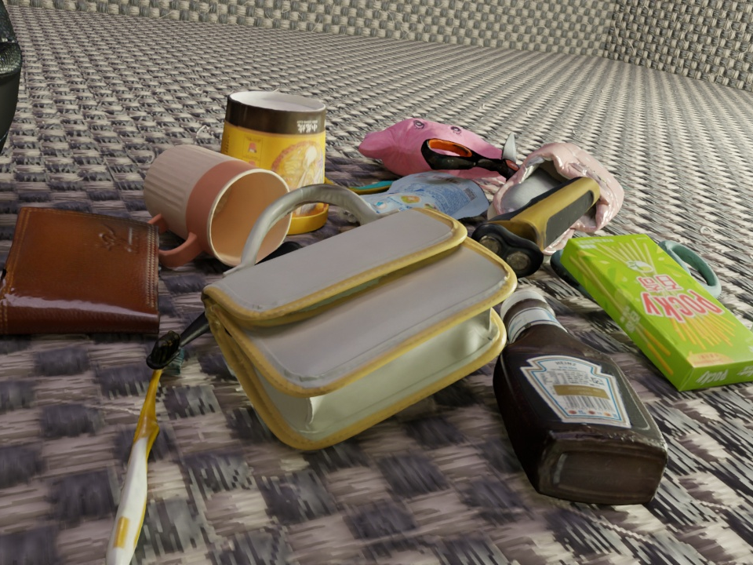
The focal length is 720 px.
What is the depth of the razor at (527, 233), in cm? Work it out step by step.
Opposite edges: (590, 178), (511, 267)
Physical span across the view ≈ 10.6 cm
Apparent span = √((590 - 511)² + (267 - 178)²) = 119 px
Distance from the camera = focal length · physical span / apparent span = 720 · 10.6 / 119 = 64.1 cm
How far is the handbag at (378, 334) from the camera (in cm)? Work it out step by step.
Opposite edges: (249, 399), (504, 262)
Physical span across the view ≈ 17.7 cm
Apparent span = √((504 - 249)² + (399 - 262)²) = 289 px
Distance from the camera = focal length · physical span / apparent span = 720 · 17.7 / 289 = 44.1 cm
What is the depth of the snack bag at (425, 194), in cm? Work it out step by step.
Opposite edges: (361, 195), (489, 206)
Physical span across the view ≈ 13.2 cm
Apparent span = √((489 - 361)² + (206 - 195)²) = 128 px
Distance from the camera = focal length · physical span / apparent span = 720 · 13.2 / 128 = 74.2 cm
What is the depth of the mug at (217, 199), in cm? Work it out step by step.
Opposite edges: (143, 189), (289, 190)
Physical span across the view ≈ 12.3 cm
Apparent span = √((289 - 143)² + (190 - 189)²) = 146 px
Distance from the camera = focal length · physical span / apparent span = 720 · 12.3 / 146 = 60.7 cm
